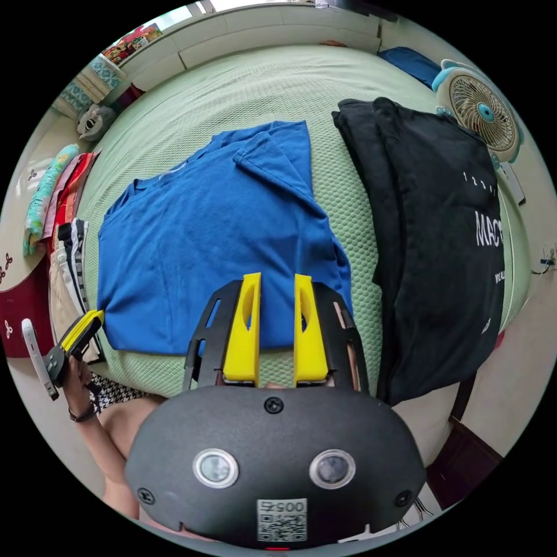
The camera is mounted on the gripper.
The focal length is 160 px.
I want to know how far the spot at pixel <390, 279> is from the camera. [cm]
10.3 cm
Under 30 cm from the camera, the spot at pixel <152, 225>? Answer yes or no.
Yes
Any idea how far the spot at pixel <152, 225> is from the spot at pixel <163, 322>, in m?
0.145 m
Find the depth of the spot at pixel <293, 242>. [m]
0.156 m
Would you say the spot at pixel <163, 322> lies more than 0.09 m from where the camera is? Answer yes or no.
Yes
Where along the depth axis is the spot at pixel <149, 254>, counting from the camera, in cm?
18.6 cm
